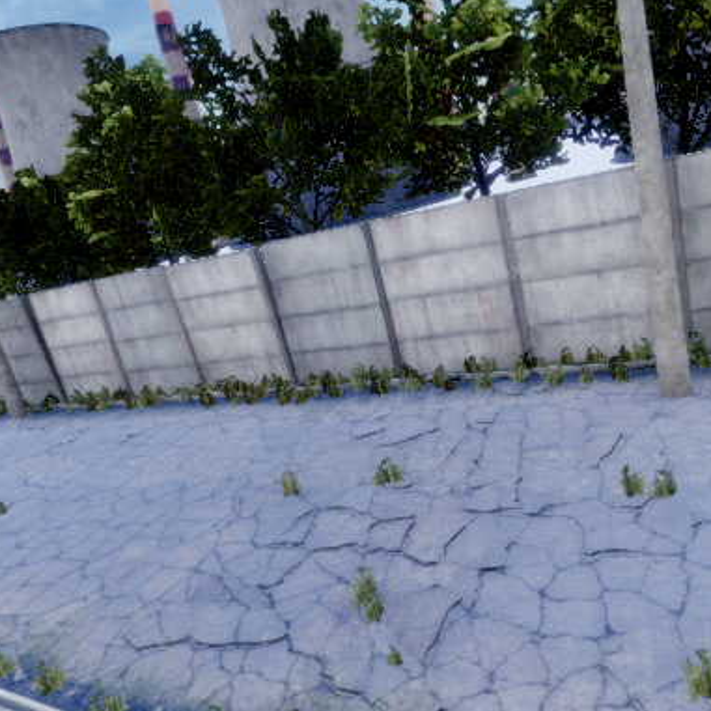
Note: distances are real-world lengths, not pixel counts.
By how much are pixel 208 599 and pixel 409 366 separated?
7529 mm

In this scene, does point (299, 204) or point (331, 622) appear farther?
point (299, 204)

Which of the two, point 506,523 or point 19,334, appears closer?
point 506,523

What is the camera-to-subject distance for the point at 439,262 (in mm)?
12760

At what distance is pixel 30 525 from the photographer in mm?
11374

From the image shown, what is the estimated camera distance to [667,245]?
907 centimetres

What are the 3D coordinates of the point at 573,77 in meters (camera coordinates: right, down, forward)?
(5.39, -6.86, 14.34)

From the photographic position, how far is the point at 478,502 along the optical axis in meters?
8.20

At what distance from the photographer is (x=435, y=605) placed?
6.36m

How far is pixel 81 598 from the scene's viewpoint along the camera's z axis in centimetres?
855

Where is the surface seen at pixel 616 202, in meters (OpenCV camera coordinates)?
(4.86, -2.85, 10.86)

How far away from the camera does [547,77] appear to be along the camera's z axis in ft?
47.1

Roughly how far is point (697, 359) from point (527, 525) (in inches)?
216

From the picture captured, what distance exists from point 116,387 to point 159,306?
3572 mm

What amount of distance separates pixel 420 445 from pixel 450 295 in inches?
153

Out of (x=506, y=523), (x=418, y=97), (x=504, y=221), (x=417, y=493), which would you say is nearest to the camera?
(x=506, y=523)

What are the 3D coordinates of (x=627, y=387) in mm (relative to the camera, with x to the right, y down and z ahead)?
(4927, 560, 10639)

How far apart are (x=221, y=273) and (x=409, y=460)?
7.69 metres

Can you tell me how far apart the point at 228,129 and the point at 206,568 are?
13725mm

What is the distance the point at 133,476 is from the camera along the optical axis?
12.4 metres

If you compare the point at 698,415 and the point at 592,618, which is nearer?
the point at 592,618

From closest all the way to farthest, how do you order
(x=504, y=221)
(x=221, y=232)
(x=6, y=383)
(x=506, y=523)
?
1. (x=506, y=523)
2. (x=504, y=221)
3. (x=221, y=232)
4. (x=6, y=383)

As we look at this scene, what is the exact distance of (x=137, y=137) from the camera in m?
14.6
